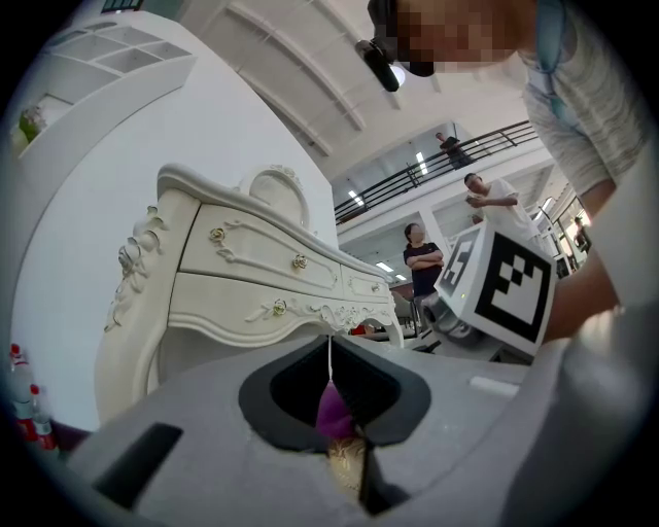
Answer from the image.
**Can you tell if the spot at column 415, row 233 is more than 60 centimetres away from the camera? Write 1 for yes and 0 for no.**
1

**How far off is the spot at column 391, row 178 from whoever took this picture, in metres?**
3.333 metres

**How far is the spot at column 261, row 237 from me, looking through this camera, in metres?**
0.259 metres

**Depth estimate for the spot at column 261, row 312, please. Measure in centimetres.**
22.1 centimetres

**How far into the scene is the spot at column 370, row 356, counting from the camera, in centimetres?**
7.1 centimetres

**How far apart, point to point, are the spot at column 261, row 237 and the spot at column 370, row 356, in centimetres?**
25.2 centimetres

